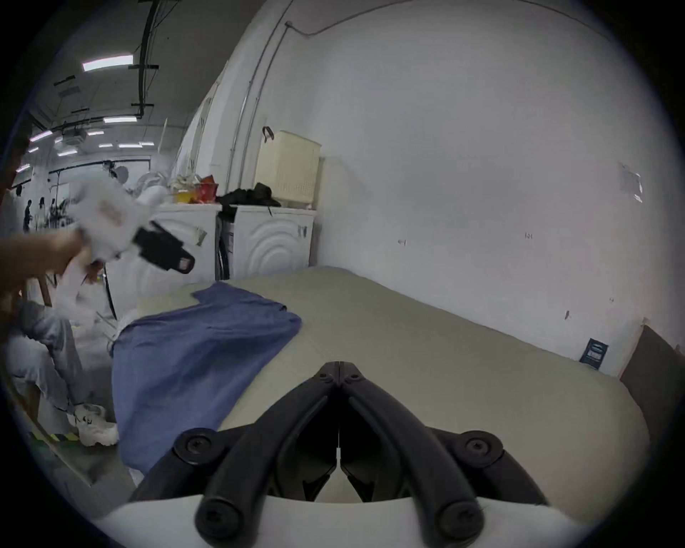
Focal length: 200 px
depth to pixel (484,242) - 80.1 centimeters
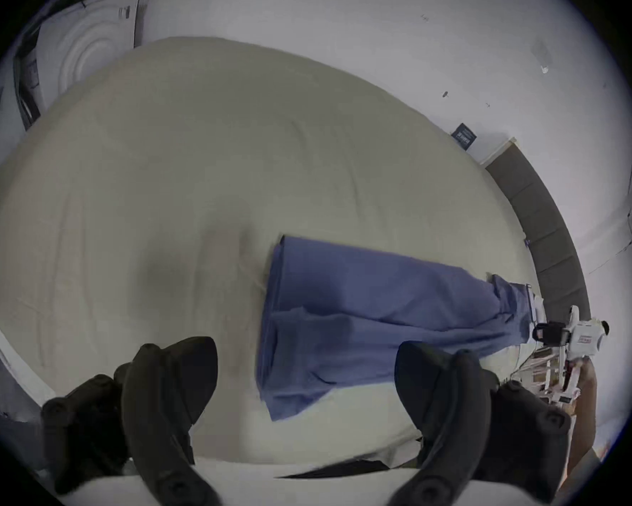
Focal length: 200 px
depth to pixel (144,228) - 15.3 centimeters
